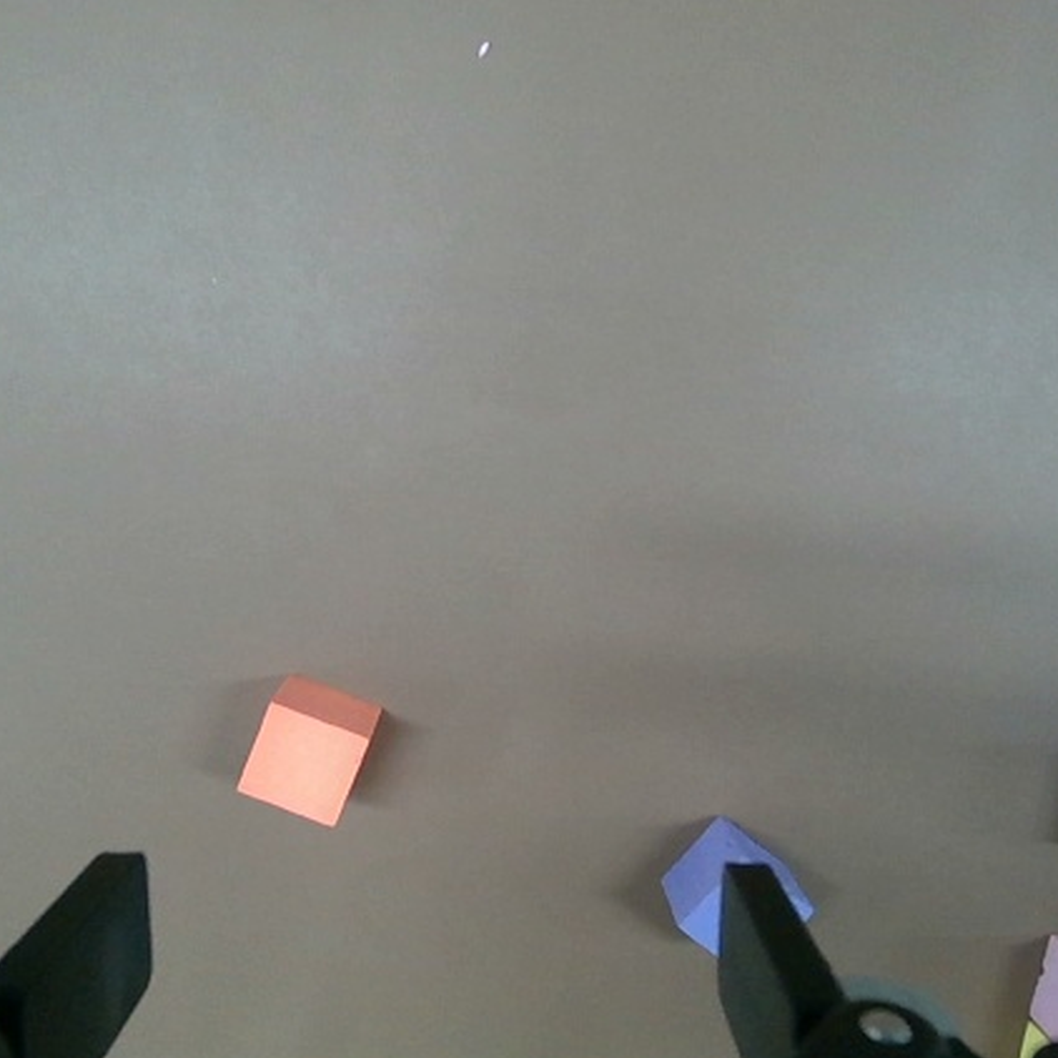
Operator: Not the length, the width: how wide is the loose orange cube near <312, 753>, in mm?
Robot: Around 64 mm across.
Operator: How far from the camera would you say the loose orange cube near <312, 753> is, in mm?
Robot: It's roughly 567 mm from the lens.
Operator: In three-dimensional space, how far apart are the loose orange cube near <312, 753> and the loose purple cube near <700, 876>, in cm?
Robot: That's roughly 25.1 cm.
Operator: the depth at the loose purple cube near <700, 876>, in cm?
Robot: Roughly 60.0 cm from the viewpoint.
